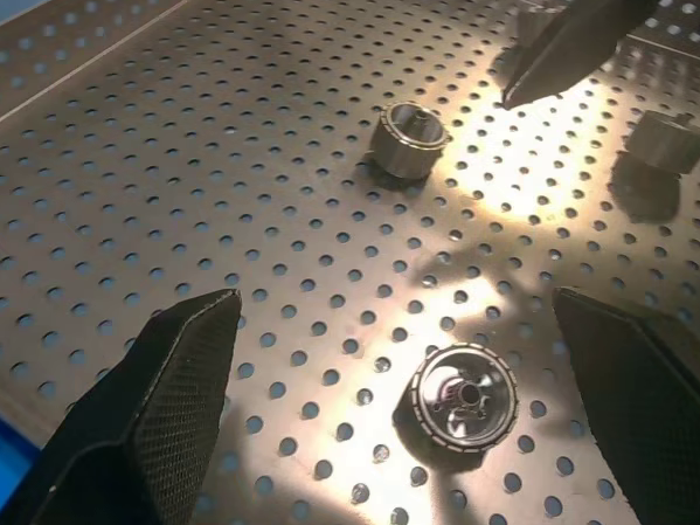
> Let me know the depth of the spot at (168, 522).
~6.3 cm.
> How far is the spot at (277, 222) located from the spot at (83, 309)?
~9.6 cm.
> Compute the depth of the spot at (34, 278) in camera coordinates.
~20.7 cm.
> depth check: the spot at (83, 309) vs the spot at (331, 36), which is farther
The spot at (331, 36).
> Estimate the camera's range to the spot at (277, 222).
~22.9 cm.
> What's the camera depth reading for the spot at (249, 82)?
~29.0 cm.
> Could you estimate how far the spot at (683, 399) is from the camera?
~6.4 cm.
